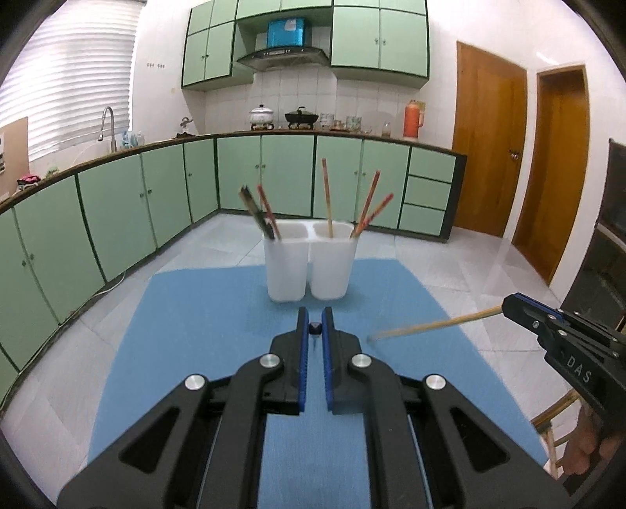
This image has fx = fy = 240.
Question: How far are the surface at (289, 108) and the surface at (233, 199) from each other?
Answer: ~3.6 feet

Question: From where this photo was taken, how far away is the surface at (289, 108)?
Answer: ~6.9 feet

Question: The surface at (208, 301) or the surface at (360, 212), which one's closer?
Answer: the surface at (208, 301)

Question: How far off is the surface at (229, 103) from whoever took this picture?
Answer: ~7.2 feet

Question: Roughly how far is the surface at (208, 301) from the surface at (229, 103) in the actual scene?
Answer: ~8.7 feet

Question: how far apart the surface at (360, 212) and the surface at (466, 211)
Answer: ~4.2 feet

